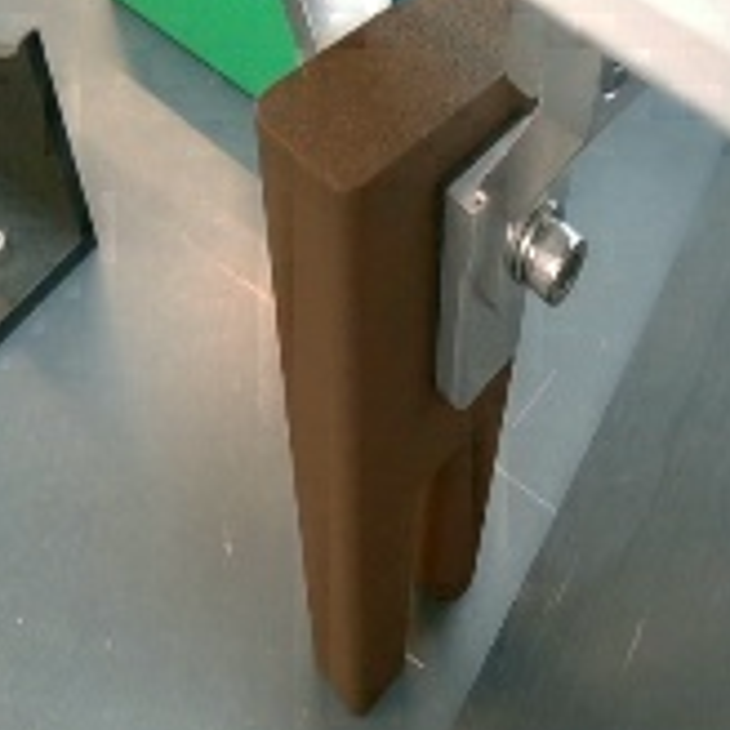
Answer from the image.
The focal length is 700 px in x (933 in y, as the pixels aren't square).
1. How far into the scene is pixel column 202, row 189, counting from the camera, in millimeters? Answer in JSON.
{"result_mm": 324}
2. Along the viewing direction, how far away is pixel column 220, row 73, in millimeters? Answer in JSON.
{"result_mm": 366}
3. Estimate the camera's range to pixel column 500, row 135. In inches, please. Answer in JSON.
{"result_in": 4.6}
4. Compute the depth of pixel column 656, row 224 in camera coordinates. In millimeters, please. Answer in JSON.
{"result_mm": 324}
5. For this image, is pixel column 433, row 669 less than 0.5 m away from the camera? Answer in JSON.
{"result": true}
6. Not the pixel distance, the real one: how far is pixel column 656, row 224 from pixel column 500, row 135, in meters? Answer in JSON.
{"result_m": 0.237}
